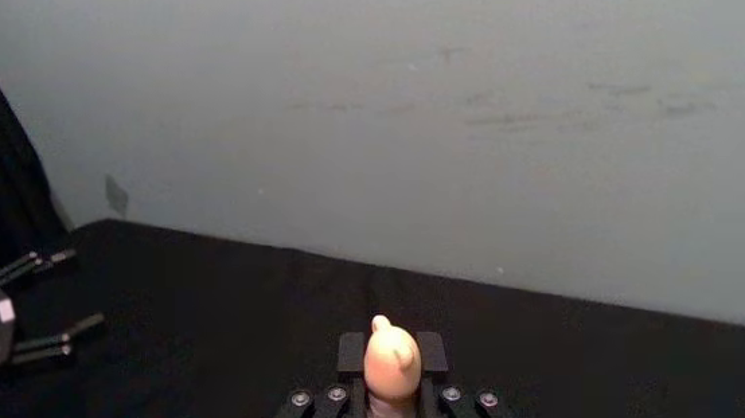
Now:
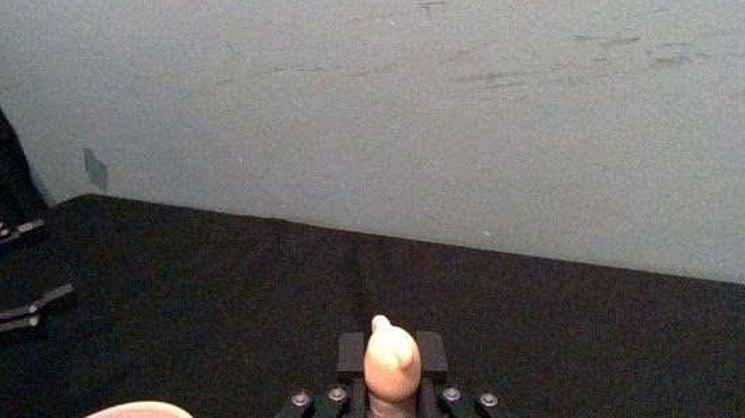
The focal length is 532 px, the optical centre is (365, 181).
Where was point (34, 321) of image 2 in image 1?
[66, 350]
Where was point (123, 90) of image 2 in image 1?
[147, 121]
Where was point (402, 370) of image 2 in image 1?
moved
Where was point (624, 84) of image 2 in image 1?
[636, 130]
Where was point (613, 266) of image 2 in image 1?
[627, 304]
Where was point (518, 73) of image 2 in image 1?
[533, 117]
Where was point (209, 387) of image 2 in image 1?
out of view
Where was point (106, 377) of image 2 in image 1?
[131, 405]
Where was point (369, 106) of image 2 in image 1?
[388, 144]
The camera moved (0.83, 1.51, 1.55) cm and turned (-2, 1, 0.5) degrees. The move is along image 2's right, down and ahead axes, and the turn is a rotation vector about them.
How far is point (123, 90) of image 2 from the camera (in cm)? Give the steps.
Match in image 1: (147, 121)
Lens distortion: small
With the camera's turn undone = (147, 121) rotated by (2, -1, -0.5) degrees = (134, 104)
Parallax in y = 104 - 90 = 14 px
Pixels from centre = 104 - 181 = -77 px
Depth = (focal length · move down - pixels from centre · move ahead) / parallax = (532 · 1.51 - (-77) · 1.55) / 14 = (803.32 - (-119.35)) / 14 = 922.67 / 14 = 65.9 cm
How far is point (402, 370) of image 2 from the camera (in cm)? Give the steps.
Match in image 1: it moved, so can't triangulate
Depth by eye ≈ 14.1 cm
